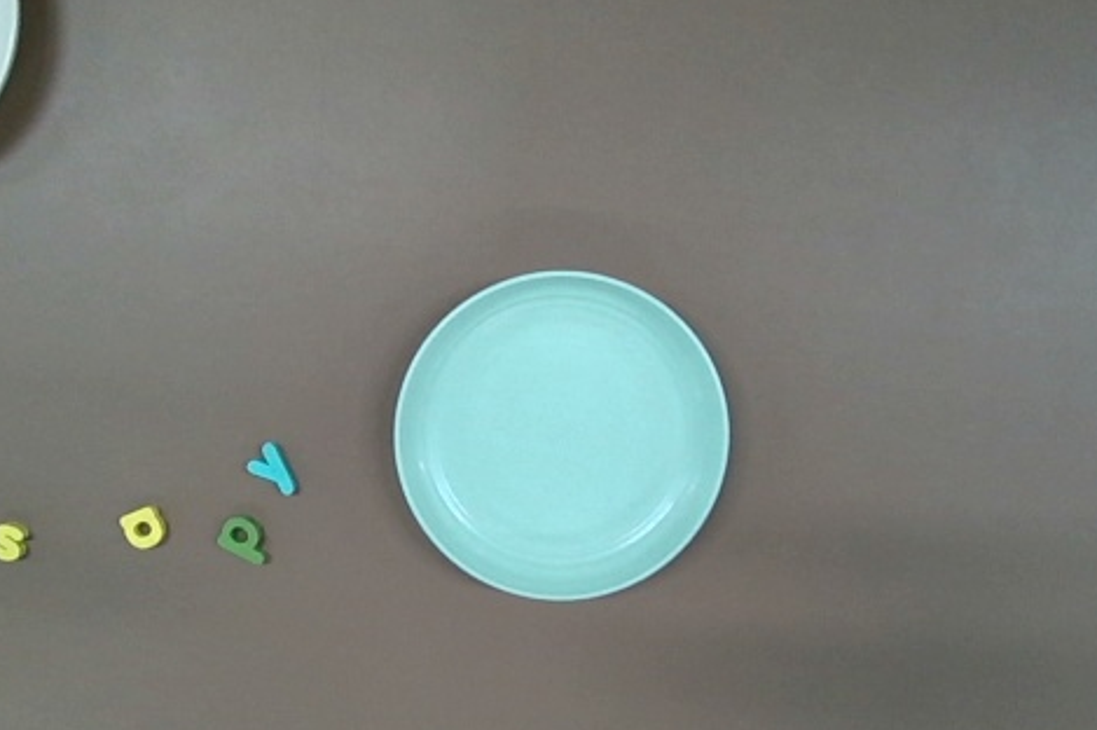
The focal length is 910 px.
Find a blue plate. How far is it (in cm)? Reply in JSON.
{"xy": [560, 436], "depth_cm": 56.0}
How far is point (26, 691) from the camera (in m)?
0.618
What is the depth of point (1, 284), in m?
0.564
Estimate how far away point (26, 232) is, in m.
0.557
